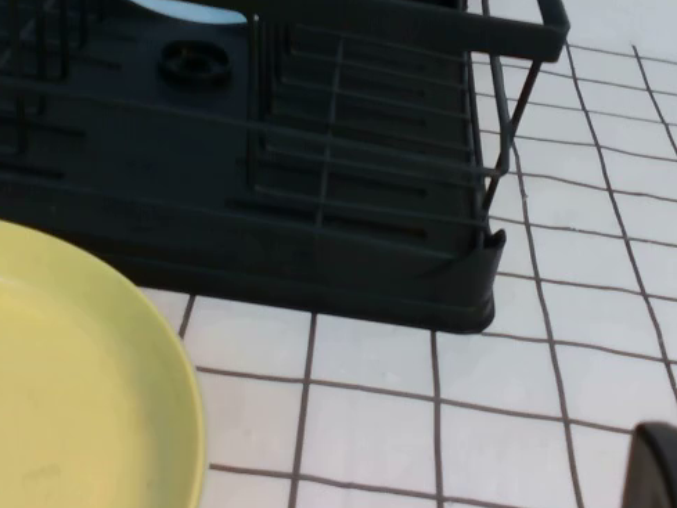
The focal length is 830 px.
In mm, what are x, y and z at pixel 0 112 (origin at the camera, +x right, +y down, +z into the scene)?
(-161, -67, 402)

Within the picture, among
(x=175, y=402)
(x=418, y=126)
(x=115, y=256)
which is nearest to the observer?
(x=175, y=402)

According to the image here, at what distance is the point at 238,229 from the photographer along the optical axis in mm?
359

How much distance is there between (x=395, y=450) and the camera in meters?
0.313

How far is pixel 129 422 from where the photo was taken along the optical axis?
0.279 m

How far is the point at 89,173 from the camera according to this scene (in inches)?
15.23

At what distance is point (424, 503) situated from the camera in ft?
0.978

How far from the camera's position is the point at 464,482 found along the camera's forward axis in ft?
1.009

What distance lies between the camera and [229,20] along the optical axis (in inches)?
20.32

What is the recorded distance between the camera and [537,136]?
49.7cm

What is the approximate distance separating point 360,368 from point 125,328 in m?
0.098

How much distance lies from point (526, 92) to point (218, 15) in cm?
24.7

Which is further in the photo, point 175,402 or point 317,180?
point 317,180

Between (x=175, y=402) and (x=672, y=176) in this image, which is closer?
(x=175, y=402)

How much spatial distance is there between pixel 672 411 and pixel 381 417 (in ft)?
0.413

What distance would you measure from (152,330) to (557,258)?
219 millimetres

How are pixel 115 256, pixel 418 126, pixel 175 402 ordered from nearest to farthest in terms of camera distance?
pixel 175 402, pixel 115 256, pixel 418 126

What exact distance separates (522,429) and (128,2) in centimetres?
35.4

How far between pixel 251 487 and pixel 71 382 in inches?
2.82

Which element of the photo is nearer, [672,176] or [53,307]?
[53,307]

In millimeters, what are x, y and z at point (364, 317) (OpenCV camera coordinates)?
(11, 28, 362)

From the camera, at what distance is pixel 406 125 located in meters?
0.470

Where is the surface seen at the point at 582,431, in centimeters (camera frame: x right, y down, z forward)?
(9.7, 7.1, 33.5)
